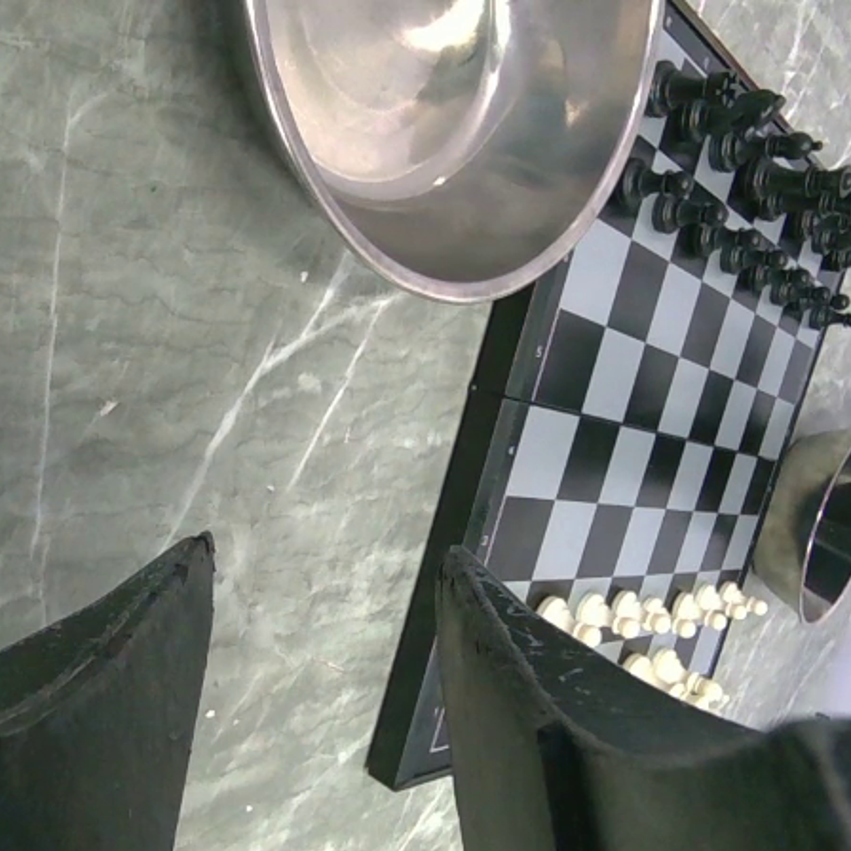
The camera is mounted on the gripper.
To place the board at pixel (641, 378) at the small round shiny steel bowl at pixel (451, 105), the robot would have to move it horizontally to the left in the image.
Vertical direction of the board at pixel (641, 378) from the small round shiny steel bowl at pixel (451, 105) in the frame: down
